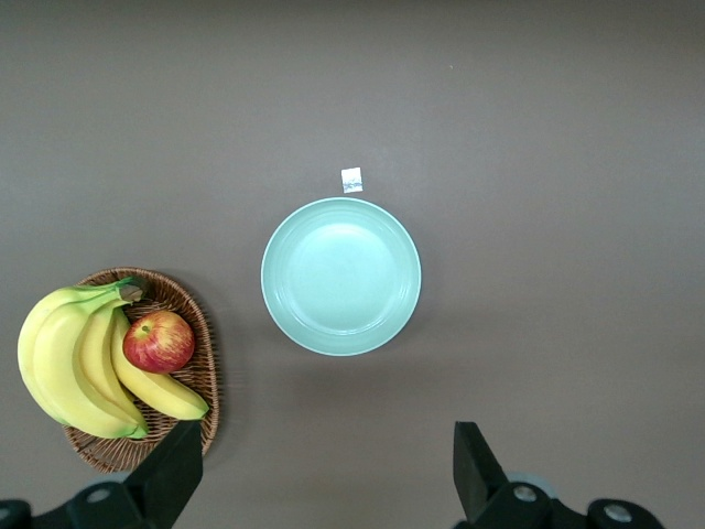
Input: Tell me how far into the scene point <308, 373> sits, measured from the camera. A rough figure will do. Say it as you would aloud.
Output: Twenty-two inches.
Input: Tell me how far into the scene point <52, 53> sits, measured from the camera. A rough figure will do. Say it as you would aloud.
Output: Twenty-one inches.
Input: Tell me how far into the scene point <461, 294> sits, measured from the camera. A rough figure will do. Say it as you would aloud.
Output: Twenty-two inches.
Input: Tell me how far into the scene point <240, 288> sits, measured from the camera. A rough figure will do. Say it as you would aloud.
Output: Twenty-two inches.
Input: Tell me how far into the scene point <470, 194> sits, measured from the camera. A rough figure will do. Say it as you would aloud.
Output: Twenty-one inches.
